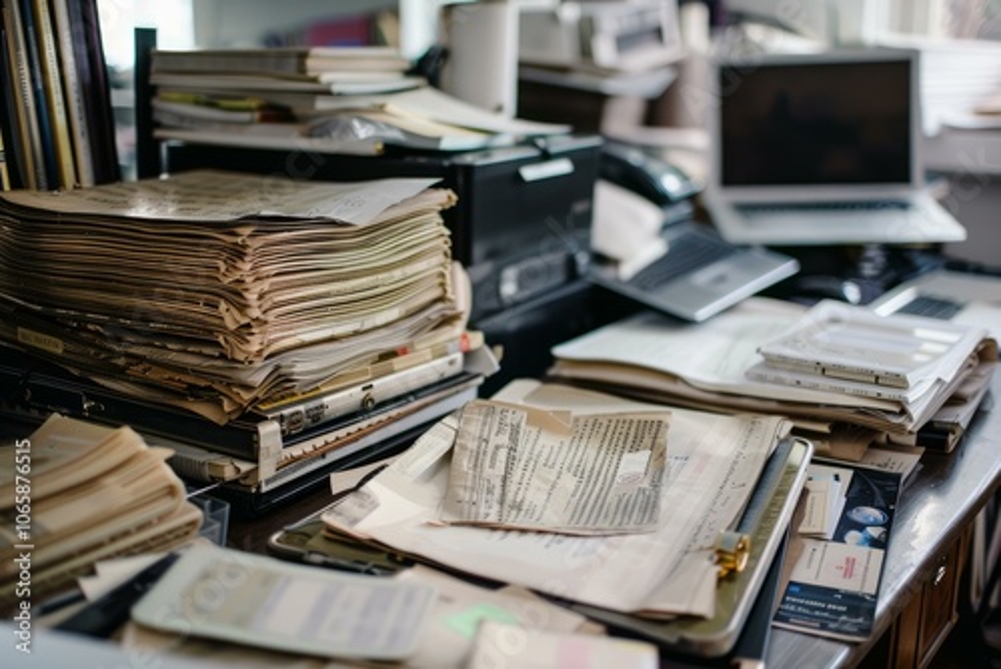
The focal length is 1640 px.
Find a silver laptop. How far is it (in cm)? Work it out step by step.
Location: (821, 151)
Endpoints: (711, 121), (963, 229)
Size in the image = √((963 − 711)² + (229 − 121)²) = 274 px
True size ≈ 33.5 cm
Depth = focal length × true size / size in the image = 1640 × 33.5 / 274 = 200.5 cm
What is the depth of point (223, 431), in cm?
130.8
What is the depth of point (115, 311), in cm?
134.6
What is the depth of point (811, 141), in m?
2.011
